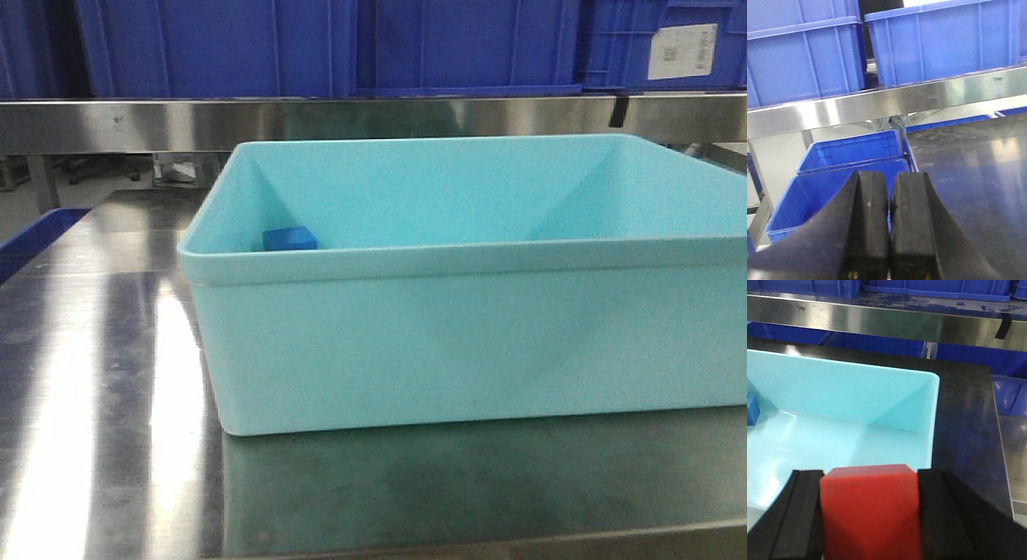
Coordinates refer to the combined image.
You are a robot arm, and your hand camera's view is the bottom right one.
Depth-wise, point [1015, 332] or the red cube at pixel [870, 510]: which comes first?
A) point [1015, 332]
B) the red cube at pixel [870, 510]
B
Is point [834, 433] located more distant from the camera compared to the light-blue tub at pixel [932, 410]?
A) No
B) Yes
B
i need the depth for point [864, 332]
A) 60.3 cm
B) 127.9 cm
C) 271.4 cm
A
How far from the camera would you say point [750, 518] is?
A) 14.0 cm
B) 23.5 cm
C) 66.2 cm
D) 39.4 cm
B
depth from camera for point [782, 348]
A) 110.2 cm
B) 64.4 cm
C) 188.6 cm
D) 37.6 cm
B
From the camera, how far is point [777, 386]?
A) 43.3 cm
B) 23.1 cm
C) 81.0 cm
A
